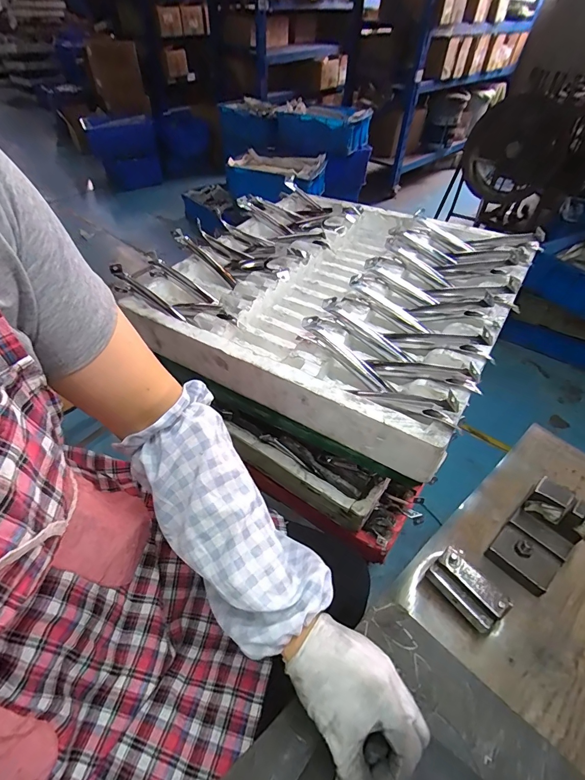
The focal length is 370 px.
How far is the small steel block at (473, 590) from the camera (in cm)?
38.2
